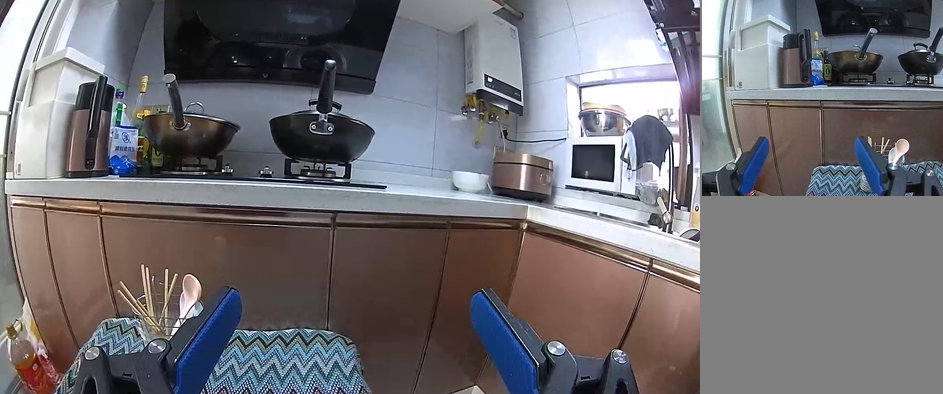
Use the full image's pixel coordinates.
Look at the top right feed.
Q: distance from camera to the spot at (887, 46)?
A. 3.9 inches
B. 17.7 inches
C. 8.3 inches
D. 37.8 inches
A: D
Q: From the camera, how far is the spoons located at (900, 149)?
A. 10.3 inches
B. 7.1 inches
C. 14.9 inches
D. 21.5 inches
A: C
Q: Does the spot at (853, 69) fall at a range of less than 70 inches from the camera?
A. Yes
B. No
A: A
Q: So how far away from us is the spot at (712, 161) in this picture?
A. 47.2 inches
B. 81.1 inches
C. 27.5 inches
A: C
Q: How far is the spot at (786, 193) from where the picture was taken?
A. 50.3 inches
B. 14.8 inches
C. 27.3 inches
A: C
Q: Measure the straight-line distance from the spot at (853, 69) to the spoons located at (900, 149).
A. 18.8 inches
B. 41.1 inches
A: A
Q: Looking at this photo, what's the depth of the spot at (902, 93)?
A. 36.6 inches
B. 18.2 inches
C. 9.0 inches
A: B
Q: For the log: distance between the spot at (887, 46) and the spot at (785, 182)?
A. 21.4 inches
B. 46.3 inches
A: B
